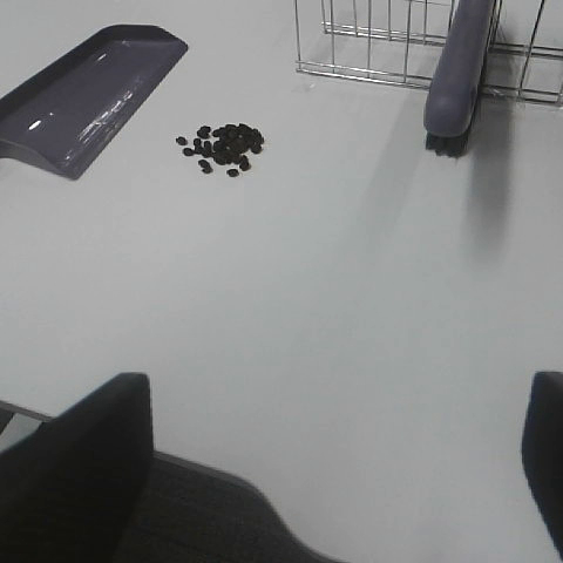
The beans seen at (223, 146) is located 441 mm from the end effector's fingertips.
